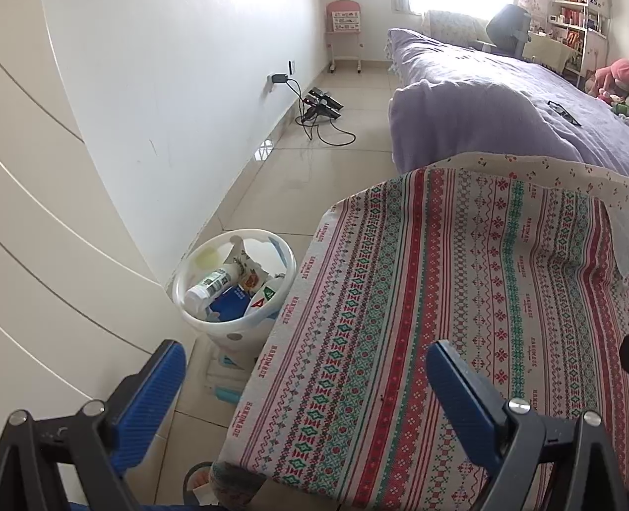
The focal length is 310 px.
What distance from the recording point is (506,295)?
1.084 feet

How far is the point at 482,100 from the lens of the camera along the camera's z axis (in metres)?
0.34

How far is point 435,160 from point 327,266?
0.715 feet

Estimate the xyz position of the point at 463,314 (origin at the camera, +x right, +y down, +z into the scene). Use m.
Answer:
(0.173, 0.067, 0.320)

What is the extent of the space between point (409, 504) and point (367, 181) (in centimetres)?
117.2

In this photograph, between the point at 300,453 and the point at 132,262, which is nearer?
the point at 300,453

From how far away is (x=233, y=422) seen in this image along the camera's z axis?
0.26m

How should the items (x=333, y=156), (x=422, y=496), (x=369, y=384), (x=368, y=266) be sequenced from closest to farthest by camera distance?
1. (x=422, y=496)
2. (x=369, y=384)
3. (x=368, y=266)
4. (x=333, y=156)

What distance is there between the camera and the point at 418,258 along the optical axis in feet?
1.25

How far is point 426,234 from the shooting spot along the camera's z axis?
409 millimetres

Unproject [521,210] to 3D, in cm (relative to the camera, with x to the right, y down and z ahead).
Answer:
(28.4, -6.4, 34.5)

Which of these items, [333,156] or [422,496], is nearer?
[422,496]

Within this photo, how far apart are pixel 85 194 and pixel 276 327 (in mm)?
321

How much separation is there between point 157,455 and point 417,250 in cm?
62.1

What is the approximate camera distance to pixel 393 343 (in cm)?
30.4

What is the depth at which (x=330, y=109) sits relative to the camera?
173.5 cm

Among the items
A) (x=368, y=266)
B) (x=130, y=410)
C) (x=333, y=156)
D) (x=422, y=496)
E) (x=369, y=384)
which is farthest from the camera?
(x=333, y=156)

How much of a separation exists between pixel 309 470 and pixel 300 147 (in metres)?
1.47

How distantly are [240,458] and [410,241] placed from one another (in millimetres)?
335

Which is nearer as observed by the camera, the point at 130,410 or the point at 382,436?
the point at 130,410

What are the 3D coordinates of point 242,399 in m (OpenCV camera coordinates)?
(-0.071, 0.142, 0.272)

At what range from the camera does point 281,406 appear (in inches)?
10.35

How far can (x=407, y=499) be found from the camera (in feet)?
0.63
